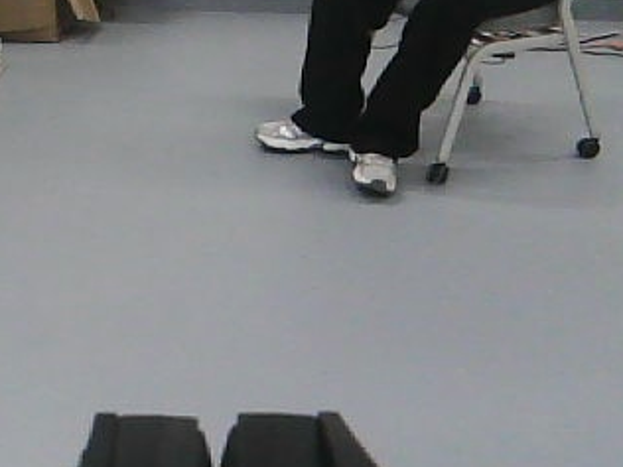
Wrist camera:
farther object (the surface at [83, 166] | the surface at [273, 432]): the surface at [83, 166]
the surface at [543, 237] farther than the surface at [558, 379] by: 0.52 m
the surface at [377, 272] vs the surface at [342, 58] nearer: the surface at [377, 272]
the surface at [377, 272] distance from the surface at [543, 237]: 0.45 m
